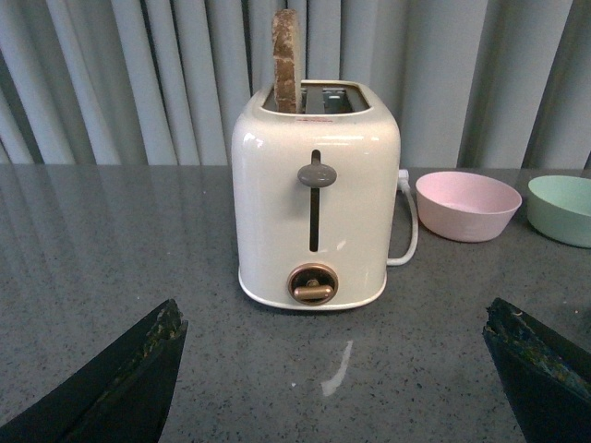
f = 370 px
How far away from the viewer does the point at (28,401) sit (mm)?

245 mm.

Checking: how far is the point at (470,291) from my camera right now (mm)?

343 mm.

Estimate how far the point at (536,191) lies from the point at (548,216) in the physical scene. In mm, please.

64 mm.

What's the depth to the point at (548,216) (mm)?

411 mm.

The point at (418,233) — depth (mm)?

430 mm.

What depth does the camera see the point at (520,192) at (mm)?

538 mm.

